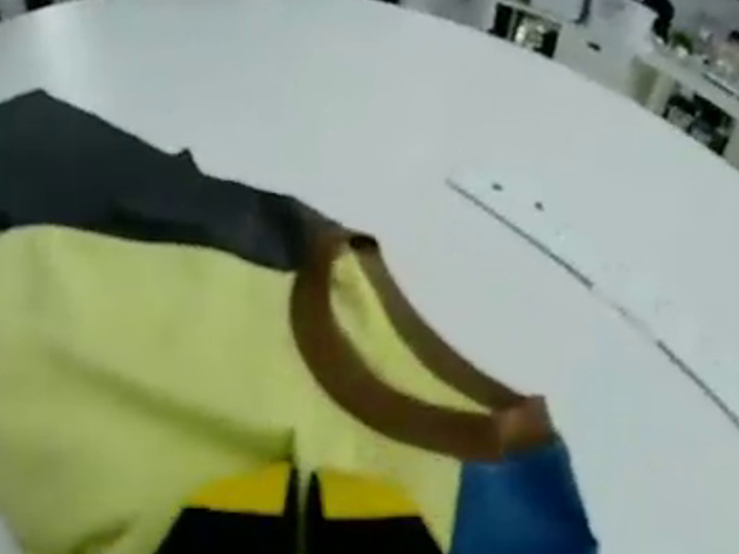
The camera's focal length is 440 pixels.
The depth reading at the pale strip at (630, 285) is 25 cm.
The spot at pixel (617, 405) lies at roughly 18 cm from the camera.
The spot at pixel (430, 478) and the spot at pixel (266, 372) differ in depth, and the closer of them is the spot at pixel (430, 478).
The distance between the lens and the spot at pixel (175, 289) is 18 cm.
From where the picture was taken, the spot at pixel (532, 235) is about 27 cm away.
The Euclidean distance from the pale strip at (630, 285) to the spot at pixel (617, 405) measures 10 cm.
